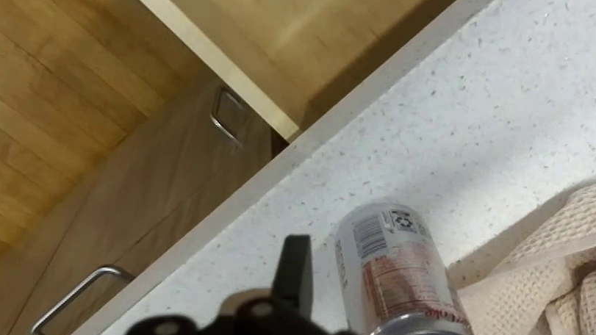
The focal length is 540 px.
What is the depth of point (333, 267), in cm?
31.7
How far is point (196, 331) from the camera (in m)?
0.111
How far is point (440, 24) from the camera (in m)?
0.281
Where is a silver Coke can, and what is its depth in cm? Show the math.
Position in the image: (402, 281)
Opposite edges: (347, 318), (446, 274)
Size in the image = sqrt((446 - 347)^2 + (318 - 274)^2) = 108 px
True size ≈ 5.2 cm
Distance = focal length * true size / size in the image = 540 * 5.2 / 108 = 26.0 cm
